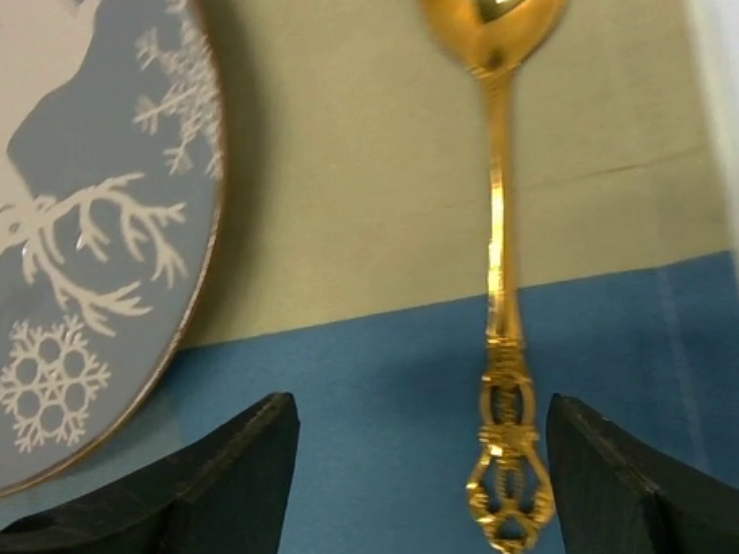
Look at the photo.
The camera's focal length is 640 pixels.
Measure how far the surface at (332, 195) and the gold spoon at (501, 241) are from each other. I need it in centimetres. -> The straight-line distance between the surface at (332, 195) and the gold spoon at (501, 241) is 5.1 centimetres.
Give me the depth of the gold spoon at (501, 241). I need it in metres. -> The distance from the camera to the gold spoon at (501, 241) is 0.181 metres.
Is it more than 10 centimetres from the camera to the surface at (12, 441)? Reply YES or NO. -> YES
